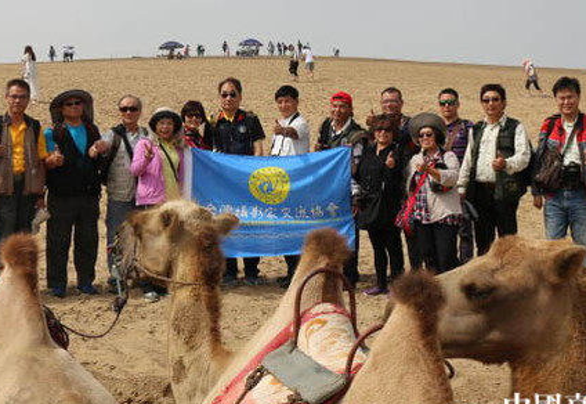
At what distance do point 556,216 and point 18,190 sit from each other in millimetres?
5339

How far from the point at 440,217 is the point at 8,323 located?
4.66m

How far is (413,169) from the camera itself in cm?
761

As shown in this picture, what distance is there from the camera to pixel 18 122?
7.63 meters

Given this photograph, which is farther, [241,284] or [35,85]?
[35,85]

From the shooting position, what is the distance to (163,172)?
783 centimetres

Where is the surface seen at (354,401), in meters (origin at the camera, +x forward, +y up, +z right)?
(2.62, -0.68, 0.21)

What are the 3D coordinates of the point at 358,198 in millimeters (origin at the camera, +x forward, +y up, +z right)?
(8227, 38, 705)

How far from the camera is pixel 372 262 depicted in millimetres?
10547

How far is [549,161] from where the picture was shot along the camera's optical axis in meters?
7.27

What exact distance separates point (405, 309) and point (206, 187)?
5.94 m

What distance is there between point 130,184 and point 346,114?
96.5 inches

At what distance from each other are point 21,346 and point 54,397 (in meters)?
0.37

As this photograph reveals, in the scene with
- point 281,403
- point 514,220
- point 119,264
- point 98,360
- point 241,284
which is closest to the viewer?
point 281,403

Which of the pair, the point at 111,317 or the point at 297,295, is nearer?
the point at 297,295

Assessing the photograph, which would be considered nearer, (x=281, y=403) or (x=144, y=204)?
(x=281, y=403)

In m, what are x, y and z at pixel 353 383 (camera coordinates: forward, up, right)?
(2.68, -0.63, 0.21)

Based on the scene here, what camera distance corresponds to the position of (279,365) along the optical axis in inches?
119

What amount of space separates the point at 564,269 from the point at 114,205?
5.95 metres

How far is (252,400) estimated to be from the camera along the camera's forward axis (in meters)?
2.97

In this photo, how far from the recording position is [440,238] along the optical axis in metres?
7.38

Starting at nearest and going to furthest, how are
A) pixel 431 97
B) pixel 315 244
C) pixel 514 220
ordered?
pixel 315 244
pixel 514 220
pixel 431 97

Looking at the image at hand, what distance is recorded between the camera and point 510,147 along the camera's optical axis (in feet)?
24.3
